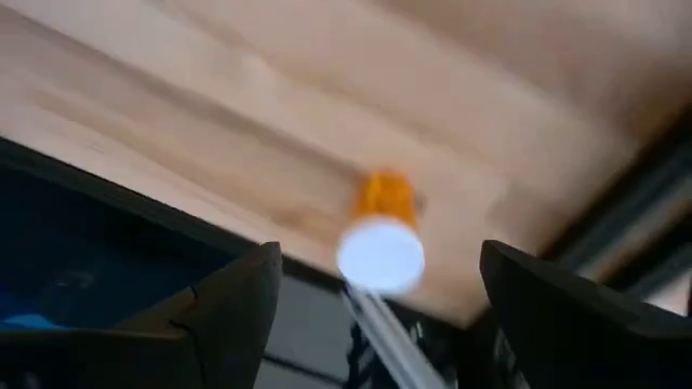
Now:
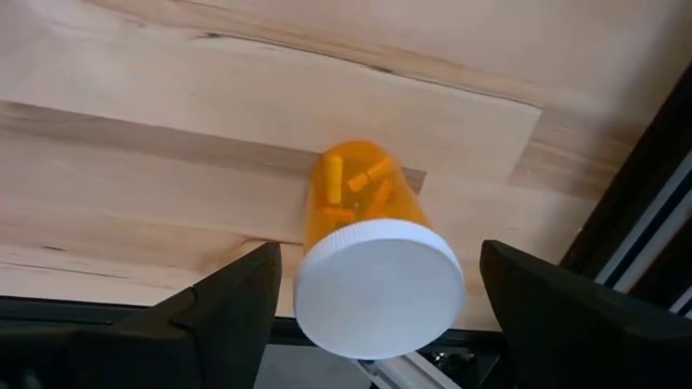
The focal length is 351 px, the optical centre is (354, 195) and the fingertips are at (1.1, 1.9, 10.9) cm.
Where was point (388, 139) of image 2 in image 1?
[410, 173]
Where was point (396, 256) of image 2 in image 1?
[394, 241]
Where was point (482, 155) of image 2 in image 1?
[467, 198]
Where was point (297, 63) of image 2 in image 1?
[369, 117]
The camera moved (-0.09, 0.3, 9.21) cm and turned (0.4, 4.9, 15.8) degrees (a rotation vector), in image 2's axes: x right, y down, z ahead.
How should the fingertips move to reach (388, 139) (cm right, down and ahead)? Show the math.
Same point in image 1: (410, 173)
Lens distortion: small
Corrected for the turn = (410, 173) rotated by (-0.4, -4.9, -15.8) degrees = (372, 165)
Disparity in y = 165 − 139 = 26 px
Pixels from centre = 165 − 195 = -30 px
Depth = (focal length × move down − pixels from centre × move ahead) ÷ disparity = (351 × 0.3 − (-30) × 9.21) ÷ 26 = (105.3 − (-276.3)) ÷ 26 = 381.6 ÷ 26 = 14.7 cm
Right of the camera = (x − centre x) × depth ÷ focal length = (388 − 354) × 14.7 ÷ 351 = 1.4 cm
Down from the camera = (y − centre y) × depth ÷ focal length = (139 − 195) × 14.7 ÷ 351 = -2.3 cm
From the fingertips = (right, down, depth) − fingertips = (1.4, -2.3, 14.7) − (1.1, 1.9, 10.9) = (0.3, -4.2, 3.8) cm
Is that point where the fingertips would close? no
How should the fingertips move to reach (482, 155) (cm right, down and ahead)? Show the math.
Same point in image 1: (467, 198)
Lens distortion: small
Corrected for the turn = (467, 198) rotated by (-0.4, -4.9, -15.8) degrees = (432, 174)
Disparity in x = 432 − 482 = -50 px
Pixels from centre = 432 − 354 = 78 px
Depth = (focal length × move right − pixels from centre × move ahead) ÷ disparity = (351 × (-0.09) − 78 × 9.21) ÷ (-50) = (-31.59 − 718.38) ÷ (-50) = -749.97 ÷ (-50) = 15.0 cm
Right of the camera = (x − centre x) × depth ÷ focal length = (482 − 354) × 15.0 ÷ 351 = 5.5 cm
Down from the camera = (y − centre y) × depth ÷ focal length = (155 − 195) × 15.0 ÷ 351 = -1.7 cm
From the fingertips = (right, down, depth) − fingertips = (5.5, -1.7, 15.0) − (1.1, 1.9, 10.9) = (4.4, -3.6, 4.1) cm
Is that point where the fingertips would close? no
